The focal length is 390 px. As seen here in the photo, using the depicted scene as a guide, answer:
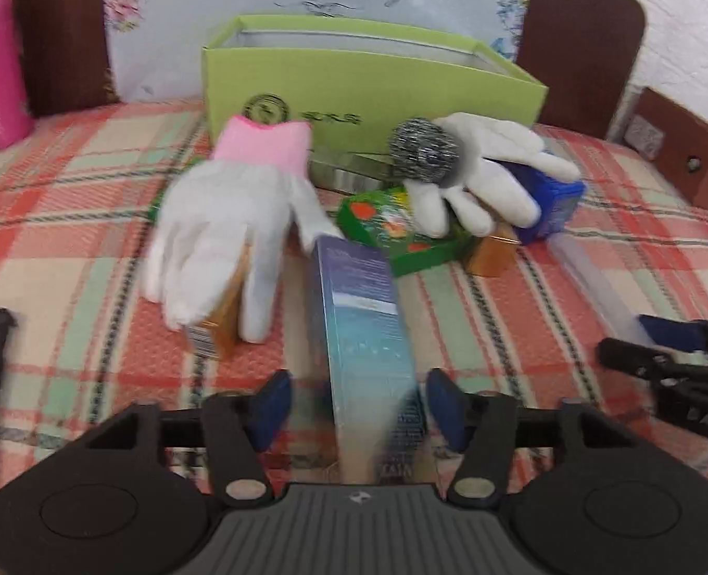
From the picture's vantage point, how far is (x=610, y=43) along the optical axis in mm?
365

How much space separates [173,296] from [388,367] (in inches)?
3.76

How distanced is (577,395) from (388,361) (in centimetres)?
11.9

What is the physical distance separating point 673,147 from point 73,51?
0.806 meters

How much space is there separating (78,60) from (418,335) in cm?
47.7

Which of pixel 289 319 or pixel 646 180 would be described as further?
pixel 646 180

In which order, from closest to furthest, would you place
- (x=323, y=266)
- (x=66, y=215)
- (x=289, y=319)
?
(x=323, y=266)
(x=289, y=319)
(x=66, y=215)

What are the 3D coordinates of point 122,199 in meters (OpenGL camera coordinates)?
(-0.167, 0.063, -0.238)

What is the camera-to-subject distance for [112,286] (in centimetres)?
19.1

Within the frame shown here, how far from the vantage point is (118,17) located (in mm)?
286

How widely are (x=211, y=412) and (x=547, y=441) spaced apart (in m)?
0.085

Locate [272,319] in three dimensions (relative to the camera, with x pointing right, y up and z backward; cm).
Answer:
(-4.1, -1.6, -19.4)

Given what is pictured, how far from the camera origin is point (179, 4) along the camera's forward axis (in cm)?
29.8

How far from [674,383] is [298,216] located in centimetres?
22.1

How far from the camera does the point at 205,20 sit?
319 mm

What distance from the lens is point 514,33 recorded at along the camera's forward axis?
0.364 meters

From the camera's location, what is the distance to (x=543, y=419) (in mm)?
86

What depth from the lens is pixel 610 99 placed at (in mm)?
430

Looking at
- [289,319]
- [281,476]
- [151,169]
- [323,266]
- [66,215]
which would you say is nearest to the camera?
[281,476]

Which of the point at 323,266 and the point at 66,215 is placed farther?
the point at 66,215

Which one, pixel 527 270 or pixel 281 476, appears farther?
pixel 527 270

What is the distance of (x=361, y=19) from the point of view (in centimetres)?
34.4

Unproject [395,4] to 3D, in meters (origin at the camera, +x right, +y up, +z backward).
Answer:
(0.044, 0.306, -0.335)
